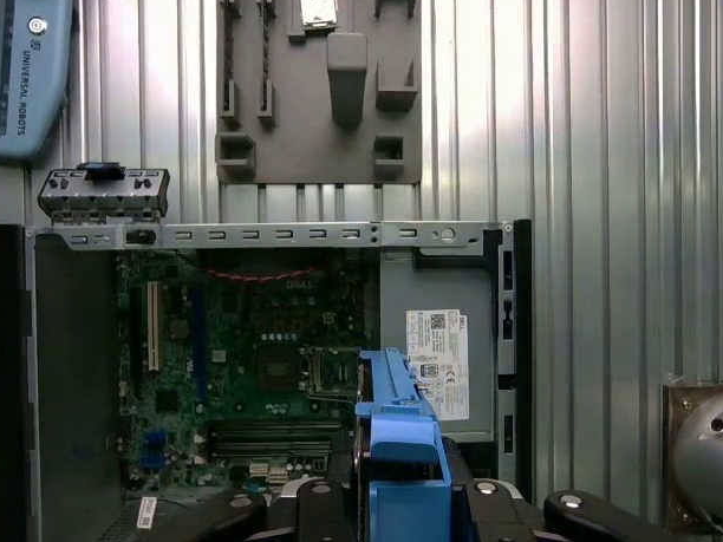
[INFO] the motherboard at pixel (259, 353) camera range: 46.1 centimeters
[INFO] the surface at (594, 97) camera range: 49.0 centimeters
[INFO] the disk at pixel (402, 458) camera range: 12.4 centimeters
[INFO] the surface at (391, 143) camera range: 44.9 centimeters
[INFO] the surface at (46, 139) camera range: 45.8 centimeters
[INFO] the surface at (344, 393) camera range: 45.6 centimeters
